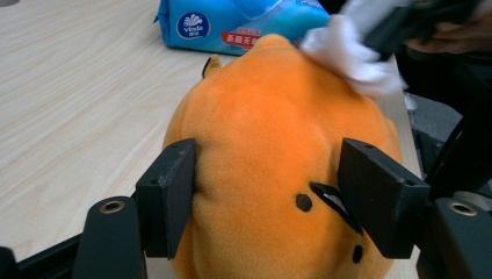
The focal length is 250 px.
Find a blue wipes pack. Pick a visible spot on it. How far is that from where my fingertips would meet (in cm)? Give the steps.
Where the fingertips would meet: pixel (267, 156), depth ≈ 11.4 cm
Blue wipes pack: pixel (219, 26), depth ≈ 27.9 cm
Forward = object depth − fingertip depth = 27.9 − 11.4 = 16.5 cm
Right of the fingertips ≈ -3.9 cm
Down from the fingertips ≈ -13.3 cm
Total distance = √(forward² + right² + down²) = √(16.5² + (-3.9)² + (-13.3)²) = 21.5 cm
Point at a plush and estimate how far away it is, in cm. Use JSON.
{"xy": [268, 113], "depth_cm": 9.2}
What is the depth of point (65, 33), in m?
0.284
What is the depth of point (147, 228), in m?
0.066
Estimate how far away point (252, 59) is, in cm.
11.0
